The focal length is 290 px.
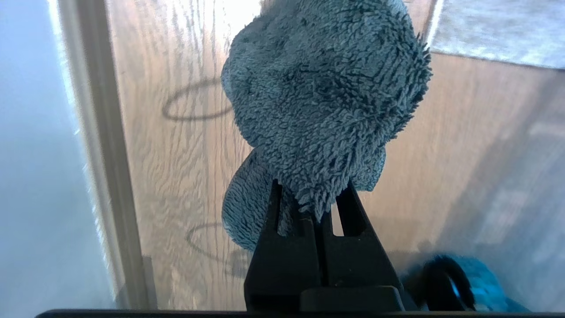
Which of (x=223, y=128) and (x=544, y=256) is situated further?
(x=544, y=256)

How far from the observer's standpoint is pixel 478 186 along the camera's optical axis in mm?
480

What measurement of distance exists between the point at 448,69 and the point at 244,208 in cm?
38.2

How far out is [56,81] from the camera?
0.30m

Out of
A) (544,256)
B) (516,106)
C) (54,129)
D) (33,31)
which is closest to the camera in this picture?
(33,31)

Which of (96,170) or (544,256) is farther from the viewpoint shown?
(544,256)

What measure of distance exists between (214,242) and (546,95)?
1.863 ft

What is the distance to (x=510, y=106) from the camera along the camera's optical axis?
416mm

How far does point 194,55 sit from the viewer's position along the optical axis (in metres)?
0.38

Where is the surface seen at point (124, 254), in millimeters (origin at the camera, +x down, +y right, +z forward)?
(147, -256, 470)

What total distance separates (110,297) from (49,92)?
13.56 inches

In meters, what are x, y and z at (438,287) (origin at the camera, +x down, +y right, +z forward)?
(0.214, 0.274, 0.500)

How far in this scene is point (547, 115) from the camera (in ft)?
1.39

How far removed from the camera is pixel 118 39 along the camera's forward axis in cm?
36.3

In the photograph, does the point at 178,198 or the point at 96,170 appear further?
the point at 178,198

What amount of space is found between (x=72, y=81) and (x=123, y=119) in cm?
10.0

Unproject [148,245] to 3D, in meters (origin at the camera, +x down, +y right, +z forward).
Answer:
(0.148, -0.243, 0.524)

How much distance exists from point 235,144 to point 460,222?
1.384 ft

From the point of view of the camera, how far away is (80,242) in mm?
377

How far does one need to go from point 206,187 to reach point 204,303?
28.4 centimetres

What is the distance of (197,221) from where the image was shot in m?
0.50

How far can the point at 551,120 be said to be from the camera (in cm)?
42.8

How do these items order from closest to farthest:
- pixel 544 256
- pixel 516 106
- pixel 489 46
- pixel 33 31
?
pixel 33 31, pixel 489 46, pixel 516 106, pixel 544 256
